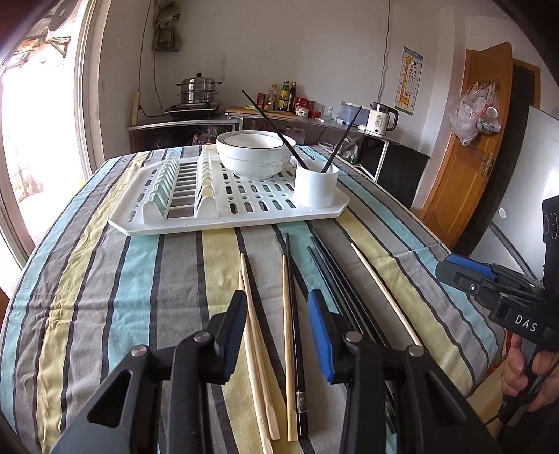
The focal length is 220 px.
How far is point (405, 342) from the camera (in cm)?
17.4
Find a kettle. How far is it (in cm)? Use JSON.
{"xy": [379, 115], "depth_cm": 113.0}
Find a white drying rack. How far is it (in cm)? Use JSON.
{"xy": [187, 194], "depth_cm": 33.6}
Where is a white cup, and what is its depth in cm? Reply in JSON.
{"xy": [315, 188], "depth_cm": 31.1}
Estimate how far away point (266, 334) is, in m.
0.176
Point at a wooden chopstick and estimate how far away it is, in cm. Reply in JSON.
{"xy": [272, 421], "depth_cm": 11.3}
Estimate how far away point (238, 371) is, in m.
0.145
